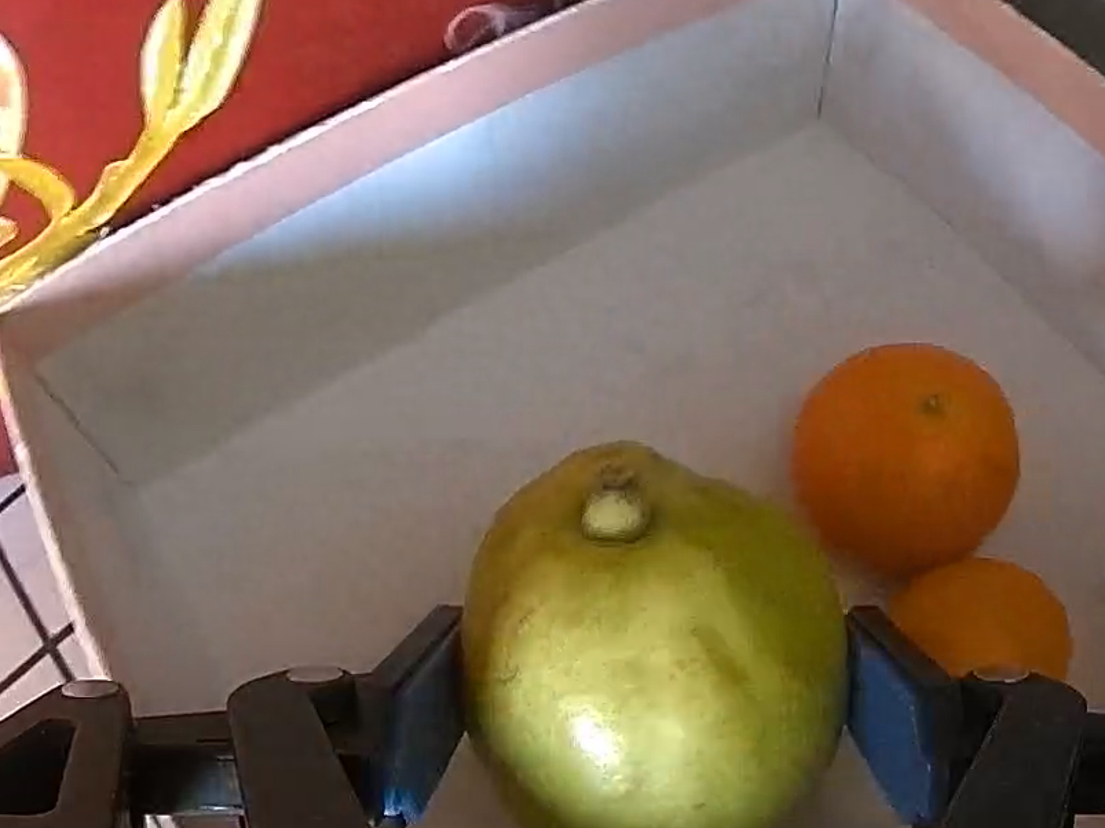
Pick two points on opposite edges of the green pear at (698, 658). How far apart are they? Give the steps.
Actual size ≈ 4.7 cm
Edges: (464, 663), (845, 655)
Size in pixels = √((845 − 464)² + (663 − 655)²) = 381 px
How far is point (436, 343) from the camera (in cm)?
21.0
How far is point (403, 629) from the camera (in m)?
0.184
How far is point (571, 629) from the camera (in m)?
0.114
